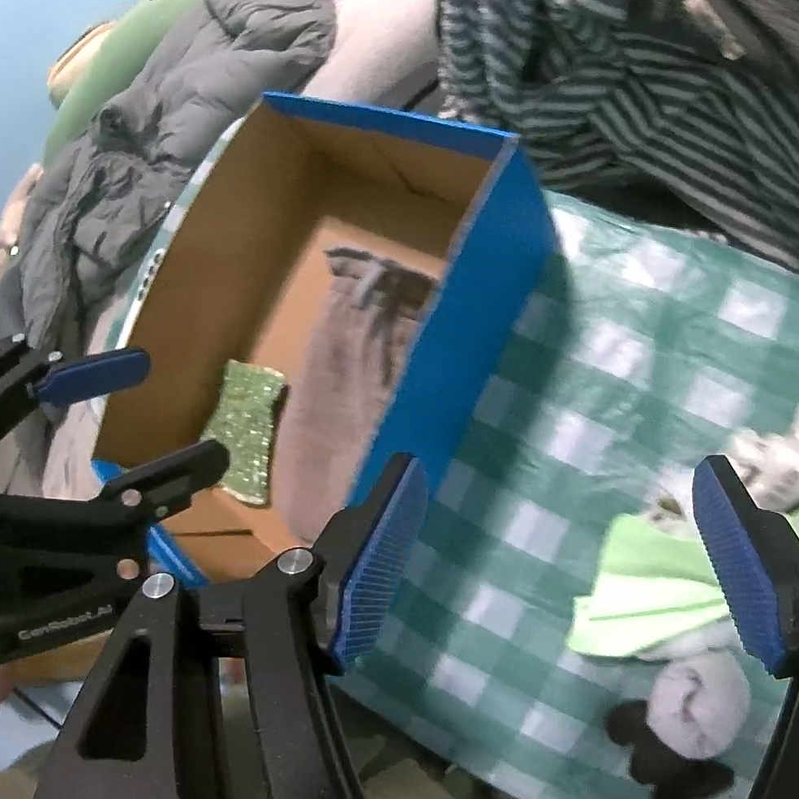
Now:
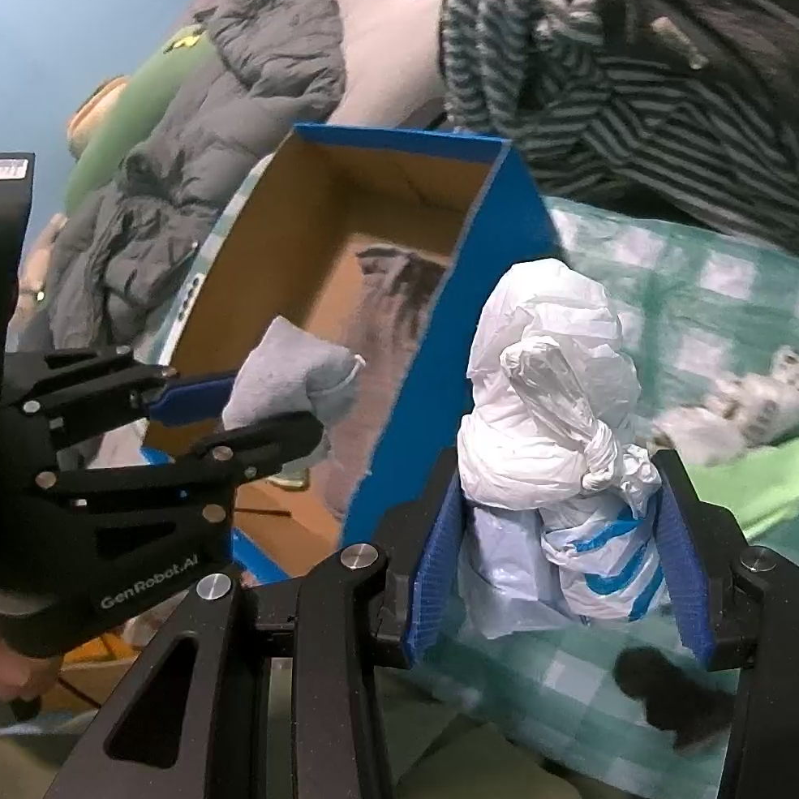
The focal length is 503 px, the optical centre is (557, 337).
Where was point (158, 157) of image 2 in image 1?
[135, 110]
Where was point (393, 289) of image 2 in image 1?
[364, 301]
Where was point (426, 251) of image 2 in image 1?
[408, 253]
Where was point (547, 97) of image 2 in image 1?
[554, 71]
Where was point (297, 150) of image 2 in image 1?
[266, 121]
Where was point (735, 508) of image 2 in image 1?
hidden
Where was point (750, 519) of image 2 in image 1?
hidden
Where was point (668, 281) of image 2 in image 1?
[685, 308]
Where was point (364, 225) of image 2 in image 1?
[338, 208]
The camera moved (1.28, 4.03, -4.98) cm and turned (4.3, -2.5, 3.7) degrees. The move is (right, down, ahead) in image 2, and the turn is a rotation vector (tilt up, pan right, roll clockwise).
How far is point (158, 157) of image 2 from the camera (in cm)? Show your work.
In image 1: (135, 110)
Lens distortion: too large to triangulate
Depth ~ 81.1 cm
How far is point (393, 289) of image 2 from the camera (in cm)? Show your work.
In image 1: (364, 301)
Lens distortion: too large to triangulate
Depth ~ 32.7 cm
